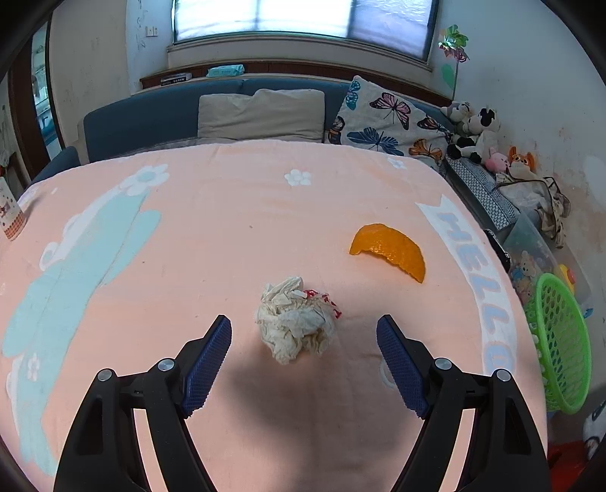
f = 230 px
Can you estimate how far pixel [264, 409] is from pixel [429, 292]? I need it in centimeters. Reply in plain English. In the real scene, pixel [429, 292] and pixel [264, 409] are separated by 19.8 cm, point to point.
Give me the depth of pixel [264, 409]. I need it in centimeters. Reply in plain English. Pixel [264, 409] lies at roughly 14.4 cm from the camera.
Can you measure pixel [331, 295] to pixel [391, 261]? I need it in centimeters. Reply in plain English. The distance separating pixel [331, 295] and pixel [391, 261] is roughly 7.4 cm.
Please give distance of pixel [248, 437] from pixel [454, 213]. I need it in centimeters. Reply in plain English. The straight-line distance between pixel [248, 437] and pixel [454, 213] is 41.0 cm.
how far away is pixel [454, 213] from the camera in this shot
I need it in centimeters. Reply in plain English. The distance from the camera to pixel [454, 213] is 32.8 cm.
